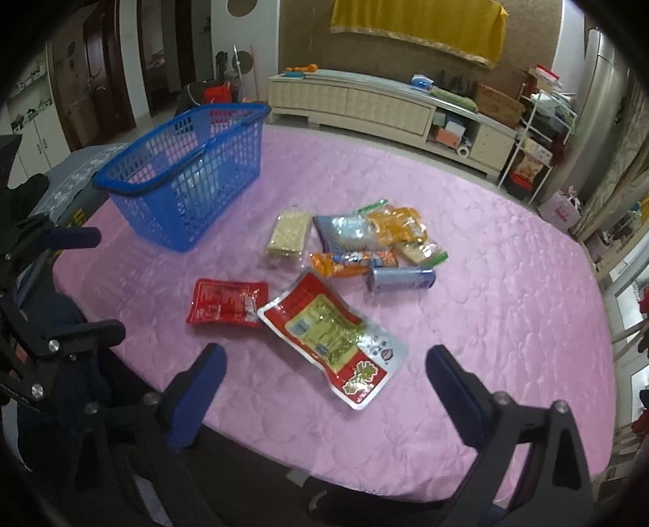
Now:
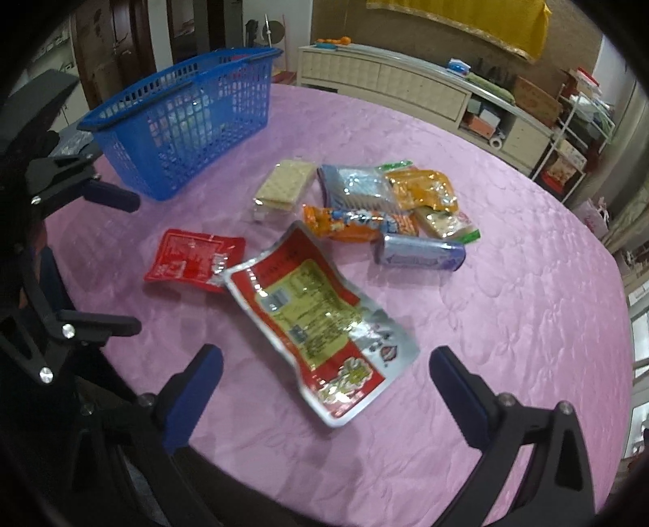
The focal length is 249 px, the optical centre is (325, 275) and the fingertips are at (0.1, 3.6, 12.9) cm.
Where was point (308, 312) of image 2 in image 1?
[325, 333]
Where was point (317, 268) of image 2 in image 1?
[327, 300]
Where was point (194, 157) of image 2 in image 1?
[208, 213]
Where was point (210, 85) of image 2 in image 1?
[218, 150]
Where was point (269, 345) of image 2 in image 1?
[303, 360]
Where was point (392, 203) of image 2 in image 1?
[375, 242]
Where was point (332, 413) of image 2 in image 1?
[354, 401]
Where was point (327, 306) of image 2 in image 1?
[338, 327]
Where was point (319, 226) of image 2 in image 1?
[325, 269]
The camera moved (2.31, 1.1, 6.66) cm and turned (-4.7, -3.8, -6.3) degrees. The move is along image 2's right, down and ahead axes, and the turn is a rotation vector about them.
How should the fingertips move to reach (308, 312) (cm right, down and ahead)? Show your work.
Same point in image 1: (325, 333)
Lens distortion: small
With the camera's turn undone = (325, 333) rotated by (4.7, 3.8, 6.3) degrees = (336, 312)
Shift in x = 336 - 308 = 28 px
Pixels from centre = 336 - 325 = 11 px
Depth = (focal length × move right - pixels from centre × move ahead) / shift = (249 × 2.31 - 11 × 6.66) / 28 = (575.19 - 73.26) / 28 = 501.93 / 28 = 17.9 cm
Right of the camera = (x - centre x) × depth / focal length = (308 - 325) × 17.9 / 249 = -1.2 cm
Down from the camera = (y - centre y) × depth / focal length = (312 - 275) × 17.9 / 249 = 2.7 cm
Offset = (right, down, depth) - fingertips = (-1.2, 2.7, 17.9) - (0.1, 3.6, 12.9) = (-1.3, -0.9, 5.0) cm
Would closing now pinch that exact spot? no
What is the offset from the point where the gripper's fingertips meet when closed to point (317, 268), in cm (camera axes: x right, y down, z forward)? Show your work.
Same point in image 1: (327, 300)
Lens distortion: small
With the camera's turn undone = (327, 300) rotated by (4.7, 3.8, 6.3) degrees = (342, 281)
Shift in x = 342 - 317 = 25 px
Pixels from centre = 342 - 325 = 17 px
Depth = (focal length × move right - pixels from centre × move ahead) / shift = (249 × 2.31 - 17 × 6.66) / 25 = (575.19 - 113.22) / 25 = 461.97 / 25 = 18.5 cm
Right of the camera = (x - centre x) × depth / focal length = (317 - 325) × 18.5 / 249 = -0.6 cm
Down from the camera = (y - centre y) × depth / focal length = (268 - 275) × 18.5 / 249 = -0.5 cm
Offset = (right, down, depth) - fingertips = (-0.6, -0.5, 18.5) - (0.1, 3.6, 12.9) = (-0.7, -4.1, 5.6) cm
Would closing now pinch that exact spot? no
